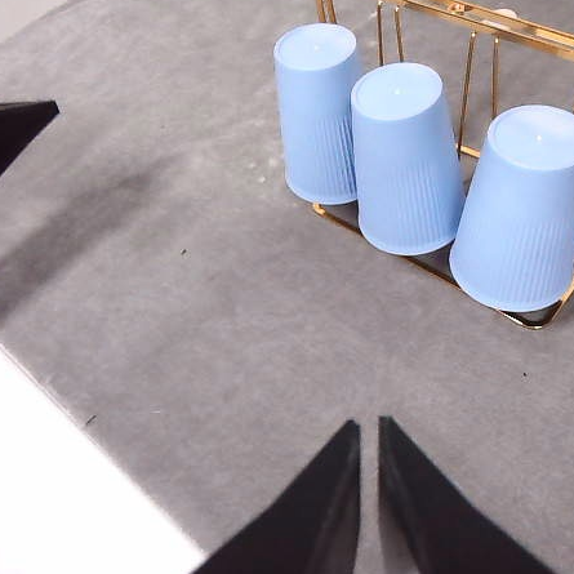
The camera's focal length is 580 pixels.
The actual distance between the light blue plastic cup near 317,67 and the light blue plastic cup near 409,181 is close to 97 millimeters.
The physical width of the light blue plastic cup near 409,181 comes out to 64 millimeters.
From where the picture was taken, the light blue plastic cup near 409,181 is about 358 millimeters away.
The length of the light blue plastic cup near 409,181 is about 120 millimeters.
